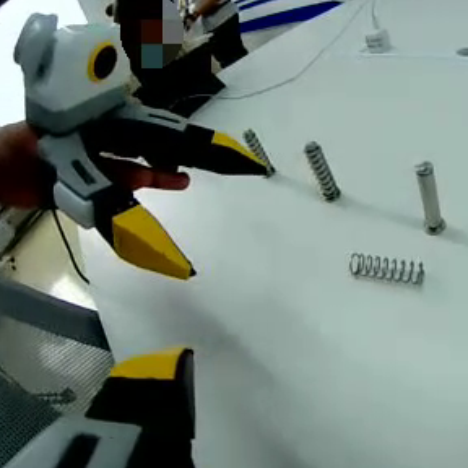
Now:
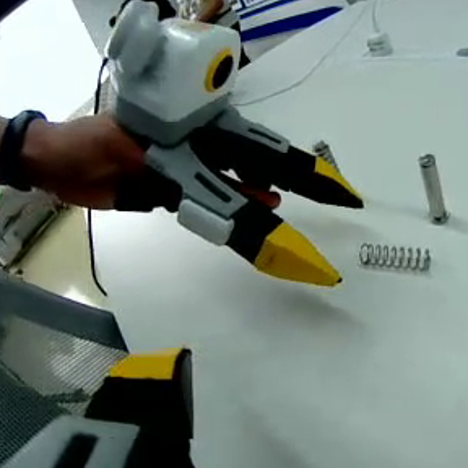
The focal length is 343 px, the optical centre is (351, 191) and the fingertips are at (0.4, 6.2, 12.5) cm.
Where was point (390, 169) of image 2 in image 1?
[386, 175]
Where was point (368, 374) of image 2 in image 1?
[364, 380]
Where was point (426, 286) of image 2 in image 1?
[419, 296]
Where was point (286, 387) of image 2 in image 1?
[284, 390]
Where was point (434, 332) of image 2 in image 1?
[427, 346]
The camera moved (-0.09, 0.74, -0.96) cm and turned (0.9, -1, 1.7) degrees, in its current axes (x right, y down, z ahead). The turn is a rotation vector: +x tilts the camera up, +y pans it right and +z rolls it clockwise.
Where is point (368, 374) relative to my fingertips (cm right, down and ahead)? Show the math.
Match in image 1: (364, 380)
Lens distortion: too large to triangulate
Estimated depth ≈ 18.6 cm
Right of the camera ≈ 1.0 cm
Down from the camera ≈ 11.1 cm
From the fingertips = (right, down, depth) - fingertips = (1.0, 11.1, 18.6) - (0.4, 6.2, 12.5) = (0.6, 4.9, 6.1) cm
Between the fingers? no
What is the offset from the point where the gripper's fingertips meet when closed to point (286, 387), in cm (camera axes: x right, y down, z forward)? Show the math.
Match in image 1: (284, 390)
Lens distortion: too large to triangulate
Estimated depth ≈ 19.3 cm
Right of the camera ≈ -4.2 cm
Down from the camera ≈ 12.7 cm
From the fingertips = (right, down, depth) - fingertips = (-4.2, 12.7, 19.3) - (0.4, 6.2, 12.5) = (-4.6, 6.5, 6.8) cm
Between the fingers? no
